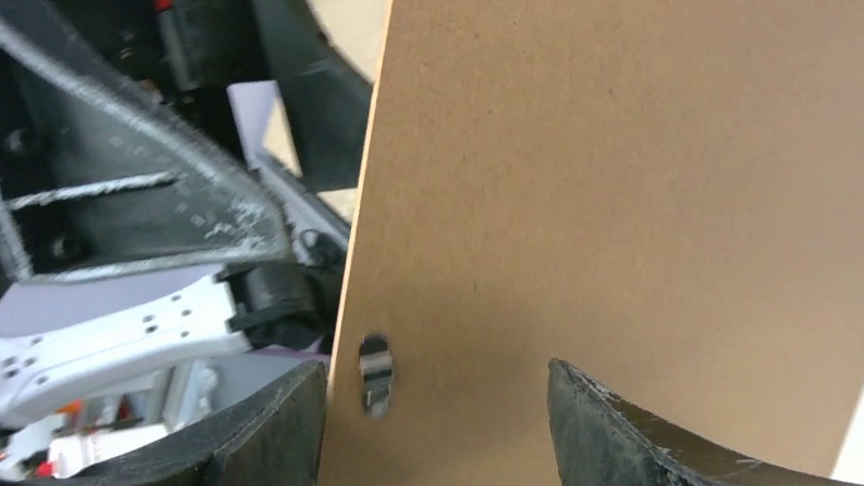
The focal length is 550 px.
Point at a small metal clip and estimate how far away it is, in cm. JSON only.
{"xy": [374, 352], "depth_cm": 13.7}
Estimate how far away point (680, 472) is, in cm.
6.8
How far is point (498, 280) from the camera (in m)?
0.153
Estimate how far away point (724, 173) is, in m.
0.193
